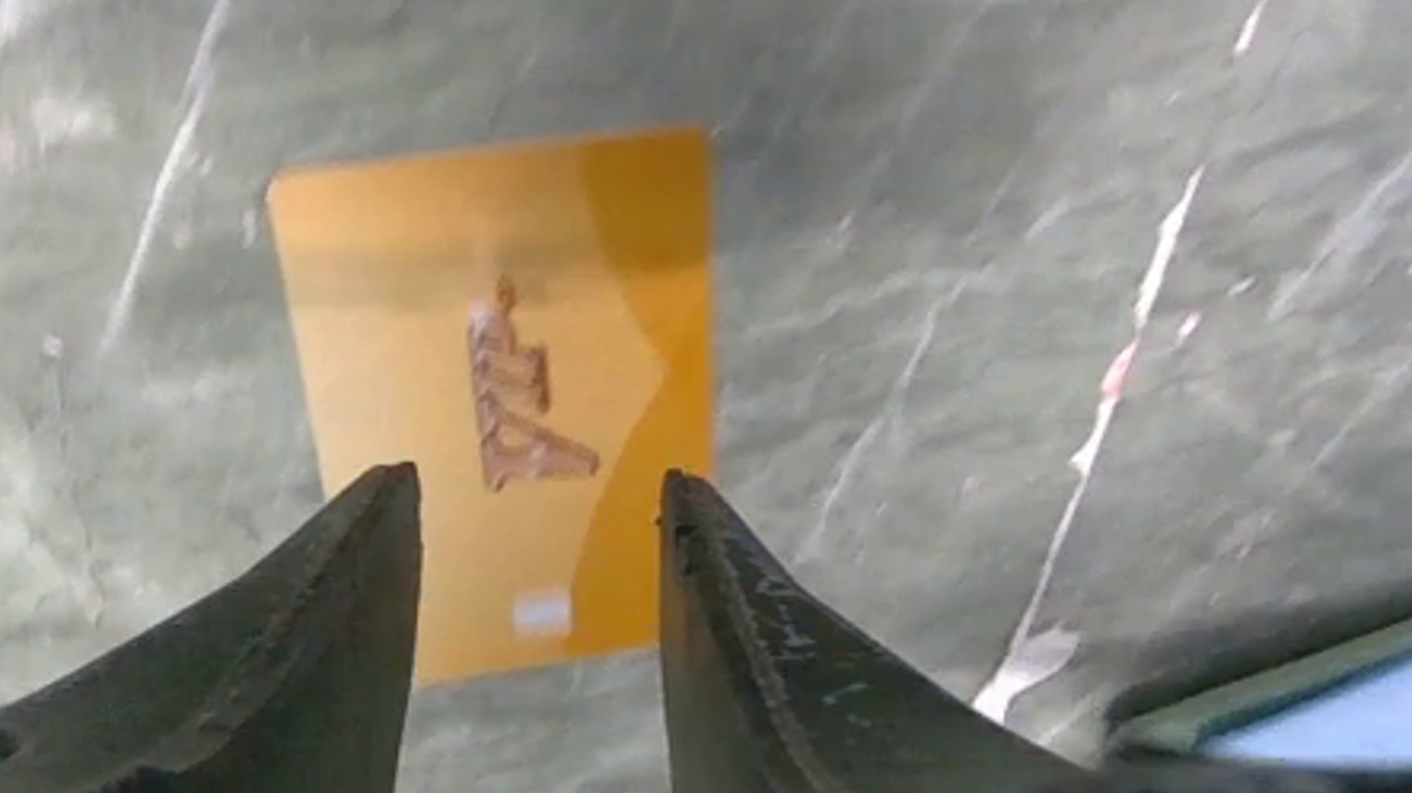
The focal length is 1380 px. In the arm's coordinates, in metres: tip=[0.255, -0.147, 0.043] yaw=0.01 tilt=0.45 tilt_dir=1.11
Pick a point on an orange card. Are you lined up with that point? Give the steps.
Orange card: at (498, 269)
Where the gripper would land: (489, 341)
Gap right in the picture ≈ 0.001 m
Gap up in the picture ≈ 0.010 m
Picture right, in the arm's axes = (cos(yaw), sin(yaw)) = (cos(0.01), sin(0.01)) = (1.000, 0.010)
Picture up, in the arm's axes = (-sin(yaw), cos(yaw)) = (-0.010, 1.000)
Move = gap right × picture right + gap up × picture up = 0.001 × (1.000, 0.010) + 0.010 × (-0.010, 1.000) = (0.001, 0.010) m
New position = tip + move = (0.255, -0.147) + (0.001, 0.010) = (0.256, -0.137) m
Distance to move = √(0.001² + 0.010²) = 0.010 m
Lined up (within 0.02 m)? 0.010 < 0.02, so yes
